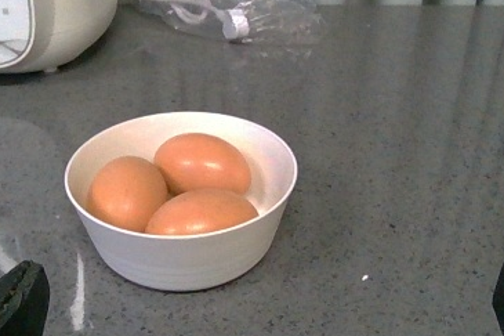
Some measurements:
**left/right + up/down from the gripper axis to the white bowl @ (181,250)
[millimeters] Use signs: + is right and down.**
(-24, 87)

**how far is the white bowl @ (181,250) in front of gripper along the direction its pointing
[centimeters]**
11.1

